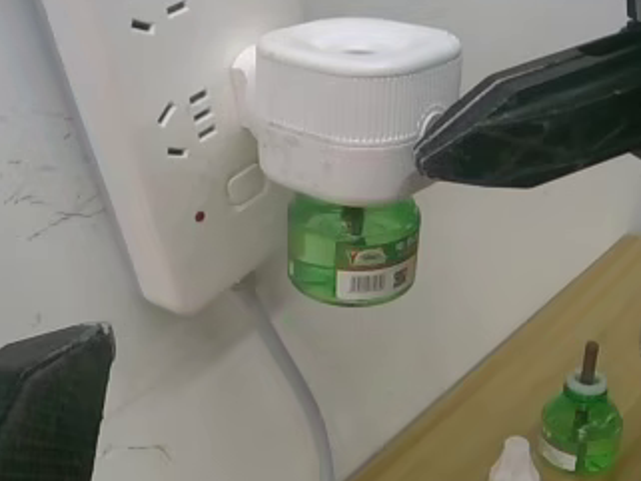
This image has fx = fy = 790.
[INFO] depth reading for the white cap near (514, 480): 40.1 centimeters
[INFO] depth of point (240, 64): 25.3 centimeters
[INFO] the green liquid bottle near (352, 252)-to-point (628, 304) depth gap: 35.5 centimeters
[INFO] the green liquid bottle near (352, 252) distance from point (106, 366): 14.8 centimeters
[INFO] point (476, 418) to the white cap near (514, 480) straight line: 8.0 centimeters
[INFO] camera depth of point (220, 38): 25.0 centimeters
